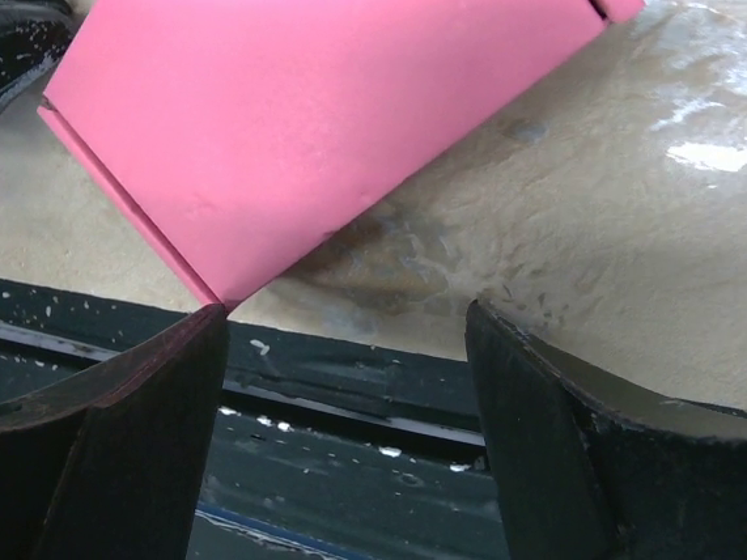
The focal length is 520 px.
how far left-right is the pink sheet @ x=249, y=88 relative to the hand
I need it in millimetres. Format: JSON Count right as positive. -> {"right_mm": -22}
